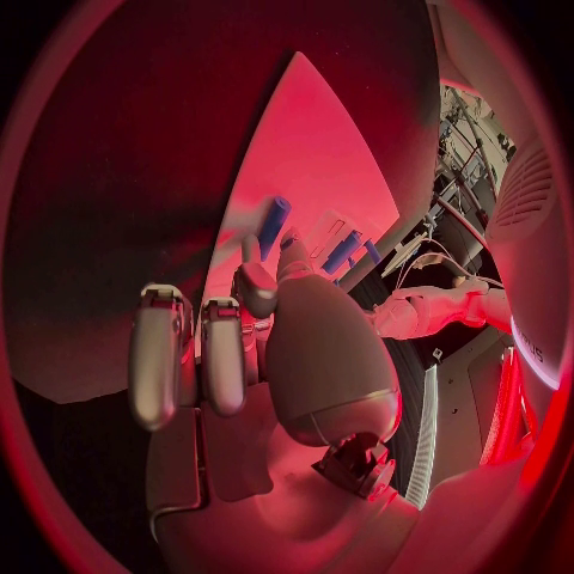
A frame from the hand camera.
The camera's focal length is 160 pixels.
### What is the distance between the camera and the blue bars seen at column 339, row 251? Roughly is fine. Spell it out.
Twenty centimetres.

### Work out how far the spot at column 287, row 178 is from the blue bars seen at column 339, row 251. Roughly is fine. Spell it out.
Twelve centimetres.

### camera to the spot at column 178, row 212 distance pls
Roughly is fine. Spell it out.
Nine centimetres.

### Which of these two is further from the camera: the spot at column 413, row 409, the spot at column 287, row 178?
The spot at column 413, row 409.

